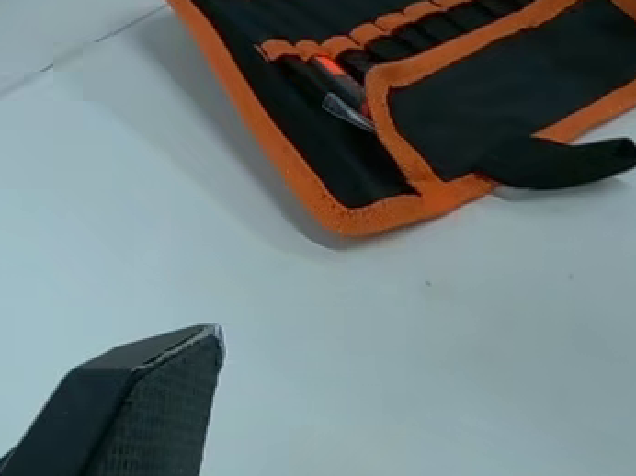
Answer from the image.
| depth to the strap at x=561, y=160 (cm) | 24 |
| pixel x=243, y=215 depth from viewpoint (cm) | 24 |
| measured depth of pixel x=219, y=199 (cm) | 25 |
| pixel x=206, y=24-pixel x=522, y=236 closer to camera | pixel x=522, y=236 |
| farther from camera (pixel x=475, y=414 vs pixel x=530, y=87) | pixel x=530, y=87 |
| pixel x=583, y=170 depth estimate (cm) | 24 |
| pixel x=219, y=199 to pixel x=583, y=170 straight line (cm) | 12 |
